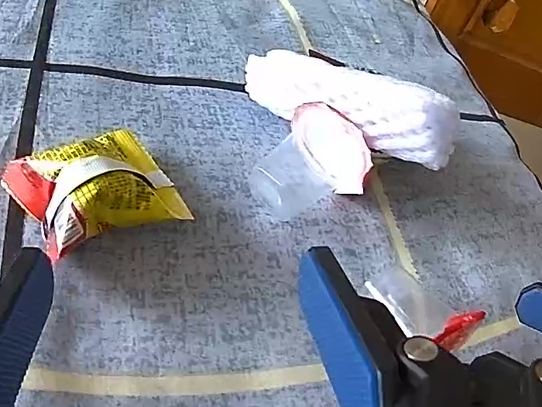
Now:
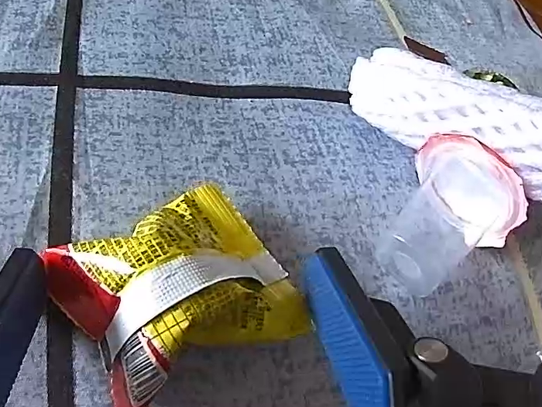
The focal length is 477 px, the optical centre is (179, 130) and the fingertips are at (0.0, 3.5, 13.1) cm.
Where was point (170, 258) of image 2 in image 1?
[89, 156]
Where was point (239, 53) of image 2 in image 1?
[167, 54]
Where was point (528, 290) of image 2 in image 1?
[395, 236]
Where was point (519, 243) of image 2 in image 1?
[390, 201]
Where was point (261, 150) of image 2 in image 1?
[171, 117]
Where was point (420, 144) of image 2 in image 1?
[293, 114]
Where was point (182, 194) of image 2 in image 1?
[105, 134]
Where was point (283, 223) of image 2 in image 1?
[180, 163]
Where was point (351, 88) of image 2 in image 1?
[247, 79]
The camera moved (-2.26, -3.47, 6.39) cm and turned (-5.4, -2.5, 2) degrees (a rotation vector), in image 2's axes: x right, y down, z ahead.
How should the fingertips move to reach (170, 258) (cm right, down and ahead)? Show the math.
In image 1: (89, 156)
Lens distortion: small
With the camera's turn undone = (89, 156) rotated by (5.4, 2.5, -2) degrees = (111, 114)
Disparity in y = 114 − 258 = -144 px
Pixels from centre = 114 − 130 = -16 px
Depth = (focal length × move down − pixels from centre × move ahead) / disparity = (477 × (-3.47) − (-16) × 6.39) / (-144) = (-1655.19 − (-102.24)) / (-144) = -1552.95 / (-144) = 10.8 cm
Right of the camera = (x − centre x) × depth / focal length = (170 − 179) × 10.8 / 477 = -0.2 cm
Down from the camera = (y − centre y) × depth / focal length = (258 − 130) × 10.8 / 477 = 2.9 cm
Offset = (right, down, depth) − fingertips = (-0.2, 2.9, 10.8) − (0.0, 3.5, 13.1) = (-0.2, -0.6, -2.3) cm
Would closing now pinch that exact spot? maybe
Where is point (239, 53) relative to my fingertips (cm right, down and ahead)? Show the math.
In image 1: (167, 54)
Lens distortion: small
With the camera's turn undone = (167, 54) rotated by (5.4, 2.5, -2) degrees = (184, 7)
Disparity in x = 184 − 239 = -55 px
Pixels from centre = 184 − 179 = 5 px
Depth = (focal length × move right − pixels from centre × move ahead) / disparity = (477 × (-2.26) − 5 × 6.39) / (-55) = (-1078.02 − 31.95) / (-55) = -1109.97 / (-55) = 20.2 cm
Right of the camera = (x − centre x) × depth / focal length = (239 − 179) × 20.2 / 477 = 2.5 cm
Down from the camera = (y − centre y) × depth / focal length = (53 − 130) × 20.2 / 477 = -3.3 cm
Offset = (right, down, depth) − fingertips = (2.5, -3.3, 20.2) − (0.0, 3.5, 13.1) = (2.5, -6.8, 7.1) cm
Would closing now pinch that exact spot? no
